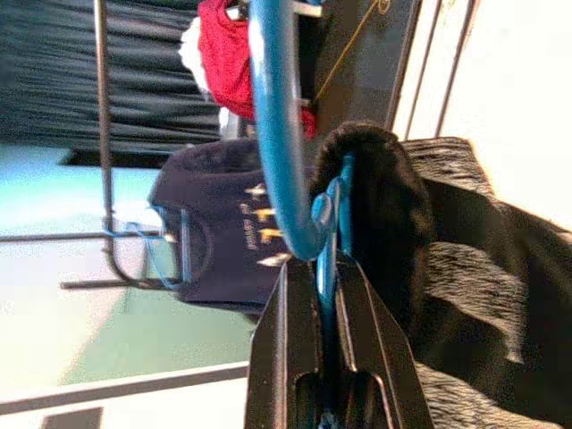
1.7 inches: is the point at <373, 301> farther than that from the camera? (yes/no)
yes
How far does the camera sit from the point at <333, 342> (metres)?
approx. 0.075 metres
